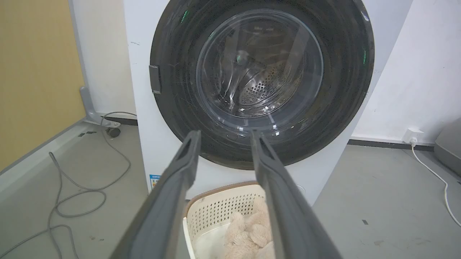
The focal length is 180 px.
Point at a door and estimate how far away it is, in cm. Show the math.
Pixel: (345, 72)
Opposite edges: (151, 84), (368, 84)
Apparent span = 368 − 151 = 217 px
True span ≈ 49.6 cm
Distance from the camera = focal length × true span ÷ apparent span = 180 × 49.6 ÷ 217 = 41.1 cm
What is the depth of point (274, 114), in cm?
52.2
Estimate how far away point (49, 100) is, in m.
0.767
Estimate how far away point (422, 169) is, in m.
1.008
